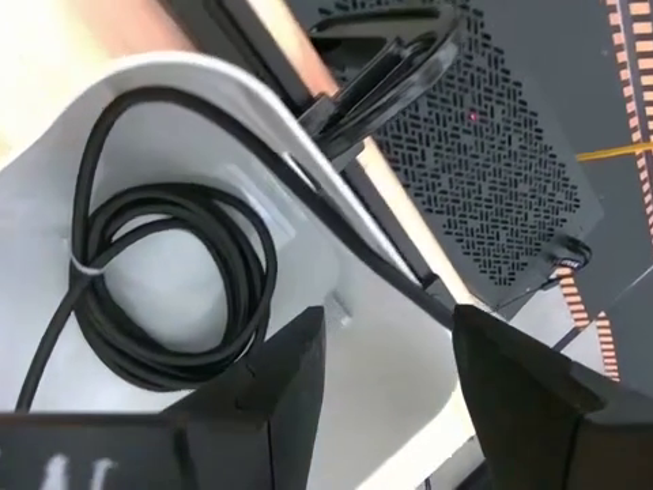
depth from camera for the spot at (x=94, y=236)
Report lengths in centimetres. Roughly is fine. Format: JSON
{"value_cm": 14}
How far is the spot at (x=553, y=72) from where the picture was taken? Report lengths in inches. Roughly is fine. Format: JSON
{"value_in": 48}
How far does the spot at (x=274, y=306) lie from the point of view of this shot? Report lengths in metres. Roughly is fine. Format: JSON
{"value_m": 0.19}
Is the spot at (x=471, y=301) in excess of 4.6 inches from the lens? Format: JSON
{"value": true}
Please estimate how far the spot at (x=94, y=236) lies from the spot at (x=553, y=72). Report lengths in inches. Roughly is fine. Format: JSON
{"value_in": 54}
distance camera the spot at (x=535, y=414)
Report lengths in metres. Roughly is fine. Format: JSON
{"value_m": 0.07}
